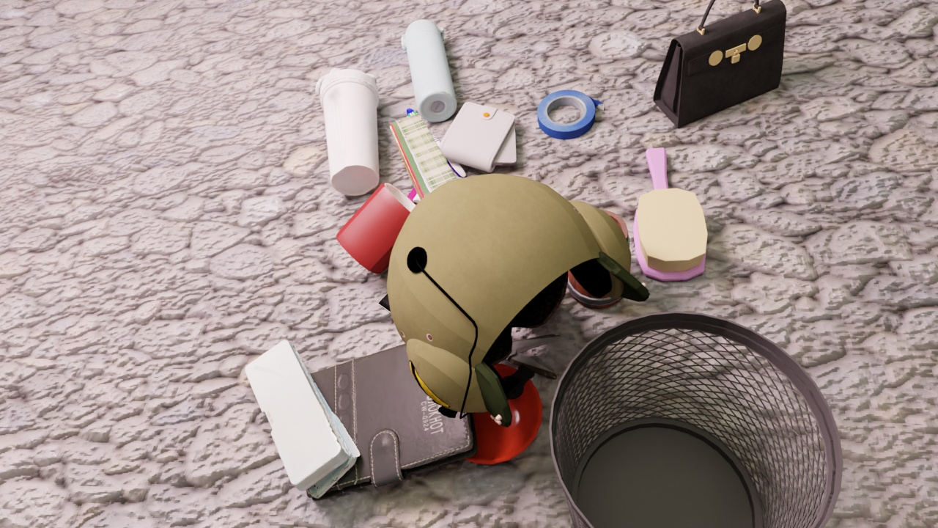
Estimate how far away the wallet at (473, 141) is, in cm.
103.0
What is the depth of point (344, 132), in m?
1.005
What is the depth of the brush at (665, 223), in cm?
91.3
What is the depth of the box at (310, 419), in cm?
78.6
